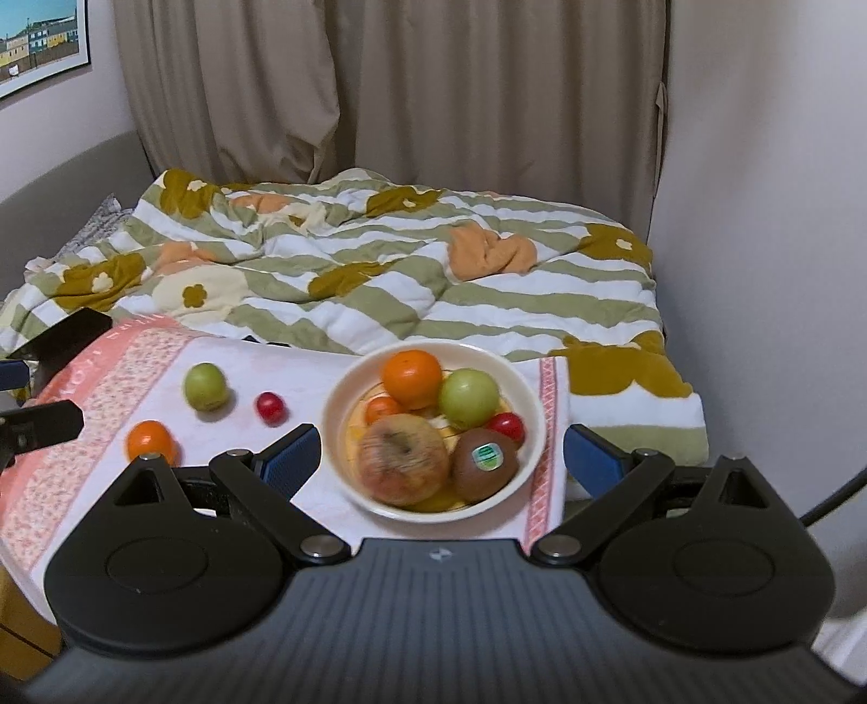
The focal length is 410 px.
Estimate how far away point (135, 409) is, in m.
0.39
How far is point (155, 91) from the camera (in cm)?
118.9
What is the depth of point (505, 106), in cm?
119.1
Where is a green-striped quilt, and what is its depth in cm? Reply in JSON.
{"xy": [221, 240], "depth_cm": 102.5}
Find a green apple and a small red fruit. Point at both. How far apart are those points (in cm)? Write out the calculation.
Green apple: pixel (471, 392), depth ≈ 35.0 cm
Small red fruit: pixel (507, 424), depth ≈ 34.2 cm
Offset in the image plane ≈ 4.1 cm
Depth offset = 35.0 − 34.2 = 0.8 cm
Straight-line distance = √(offset in the image plane² + depth offset²) = √(4.1² + 0.8²) = 4.2 cm
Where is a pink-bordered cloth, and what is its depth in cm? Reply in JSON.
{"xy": [128, 377], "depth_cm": 42.4}
